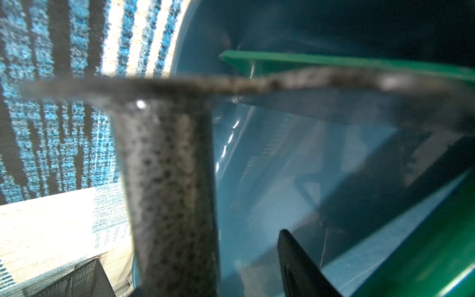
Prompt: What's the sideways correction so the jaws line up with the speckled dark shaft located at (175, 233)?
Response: left: 1.8 centimeters

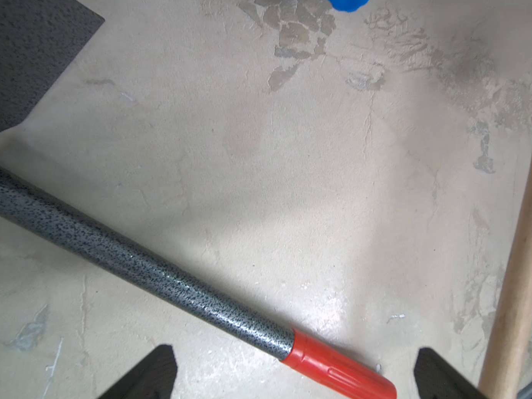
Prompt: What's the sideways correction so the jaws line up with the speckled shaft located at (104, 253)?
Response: left: 11.6 centimeters

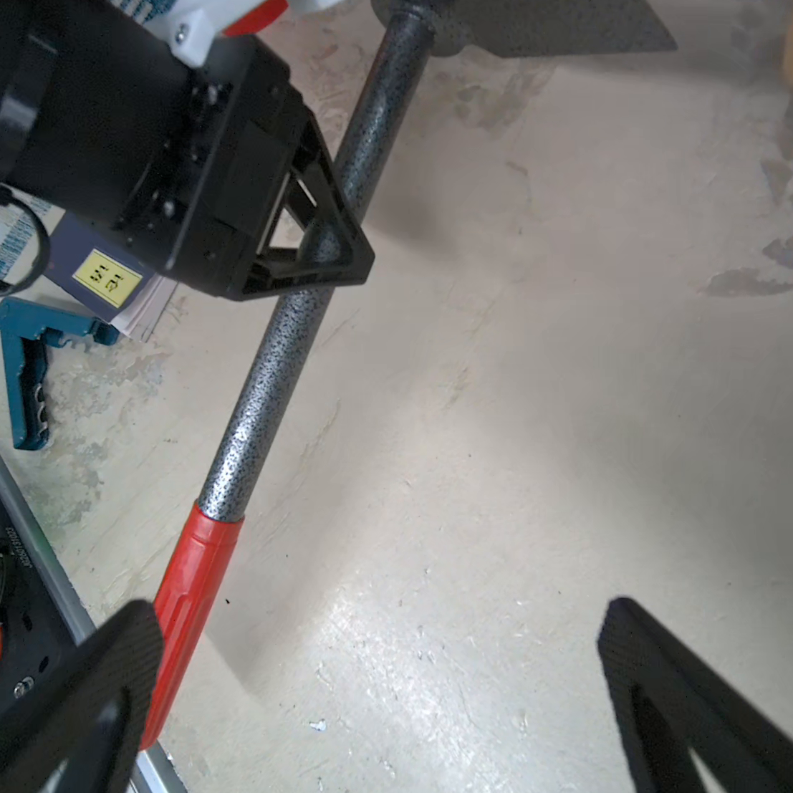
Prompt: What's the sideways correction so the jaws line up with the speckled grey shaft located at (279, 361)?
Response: left: 4.6 centimeters

